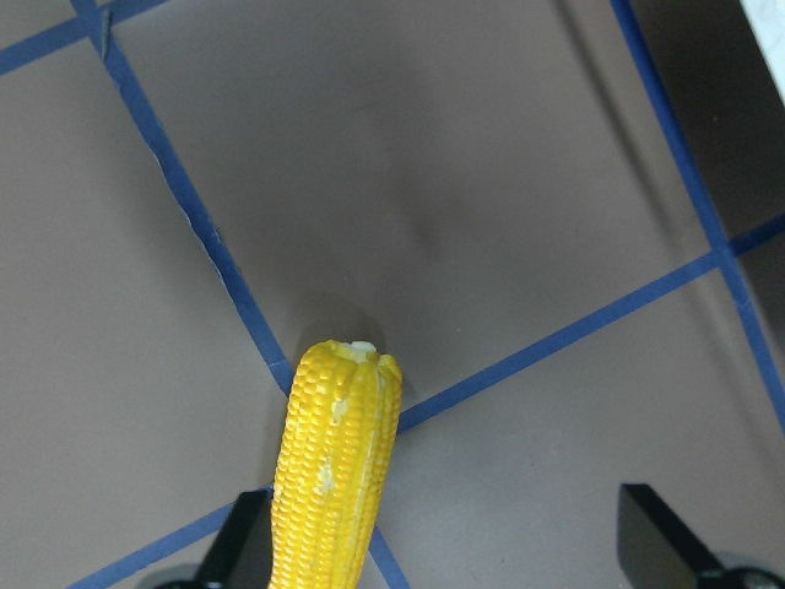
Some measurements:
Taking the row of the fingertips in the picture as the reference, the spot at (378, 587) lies below it.
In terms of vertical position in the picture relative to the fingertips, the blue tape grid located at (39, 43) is further up.
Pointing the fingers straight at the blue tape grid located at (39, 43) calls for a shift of 17.4 centimetres to the left and 16.0 centimetres up.
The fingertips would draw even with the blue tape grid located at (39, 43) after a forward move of 11.2 centimetres.
